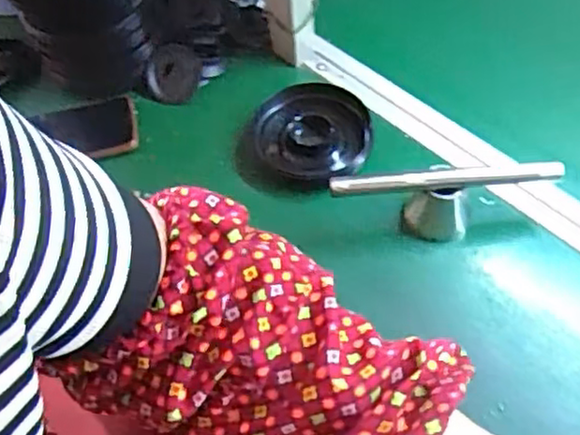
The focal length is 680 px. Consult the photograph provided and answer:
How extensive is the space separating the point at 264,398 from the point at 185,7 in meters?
0.554

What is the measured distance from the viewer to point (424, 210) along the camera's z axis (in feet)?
2.067

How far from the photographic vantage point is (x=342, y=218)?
644 millimetres

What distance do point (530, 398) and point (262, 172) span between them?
32.4cm

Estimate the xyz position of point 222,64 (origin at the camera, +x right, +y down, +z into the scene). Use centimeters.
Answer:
(-7.6, -17.2, 75.9)

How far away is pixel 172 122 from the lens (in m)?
0.738

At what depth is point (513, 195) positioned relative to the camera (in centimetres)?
64.2

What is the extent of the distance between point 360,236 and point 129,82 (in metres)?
0.311

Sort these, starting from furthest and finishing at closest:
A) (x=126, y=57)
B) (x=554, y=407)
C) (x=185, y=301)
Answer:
1. (x=126, y=57)
2. (x=554, y=407)
3. (x=185, y=301)

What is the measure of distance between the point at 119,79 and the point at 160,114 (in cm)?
5.8

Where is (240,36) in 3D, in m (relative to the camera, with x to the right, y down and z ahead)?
(-0.056, -0.205, 0.763)

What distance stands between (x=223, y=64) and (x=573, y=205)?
39.8 centimetres

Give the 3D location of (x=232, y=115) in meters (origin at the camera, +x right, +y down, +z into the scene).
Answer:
(-0.061, -0.109, 0.726)

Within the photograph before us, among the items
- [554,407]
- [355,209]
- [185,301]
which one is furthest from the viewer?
[355,209]

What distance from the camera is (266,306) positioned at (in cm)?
35.5

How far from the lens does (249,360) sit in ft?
1.125

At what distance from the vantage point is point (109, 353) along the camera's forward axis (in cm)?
32.9

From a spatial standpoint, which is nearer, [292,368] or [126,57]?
[292,368]

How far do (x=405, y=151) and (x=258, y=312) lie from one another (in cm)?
40.2

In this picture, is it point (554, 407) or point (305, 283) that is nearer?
point (305, 283)

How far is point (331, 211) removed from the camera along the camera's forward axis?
0.650m

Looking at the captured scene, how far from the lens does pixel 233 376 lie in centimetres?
35.1

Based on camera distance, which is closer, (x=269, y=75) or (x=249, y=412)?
(x=249, y=412)
